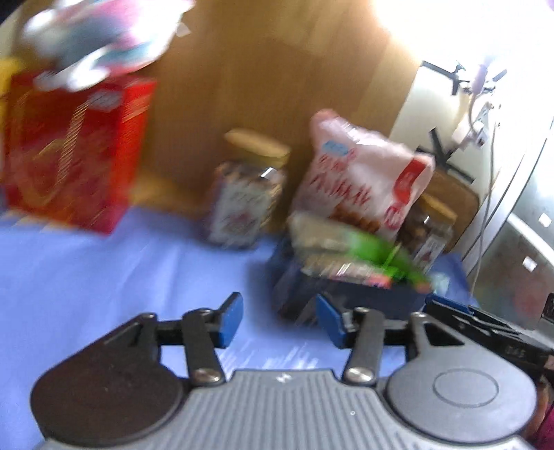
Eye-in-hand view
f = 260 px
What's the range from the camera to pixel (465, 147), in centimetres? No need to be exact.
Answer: ~41 cm
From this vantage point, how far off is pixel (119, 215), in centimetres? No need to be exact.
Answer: ~31 cm
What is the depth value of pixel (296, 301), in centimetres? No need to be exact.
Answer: ~27 cm
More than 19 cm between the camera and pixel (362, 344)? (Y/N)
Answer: N
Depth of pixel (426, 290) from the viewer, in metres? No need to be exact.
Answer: ~0.30 m
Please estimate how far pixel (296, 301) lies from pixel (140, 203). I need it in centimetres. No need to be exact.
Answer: ~29 cm
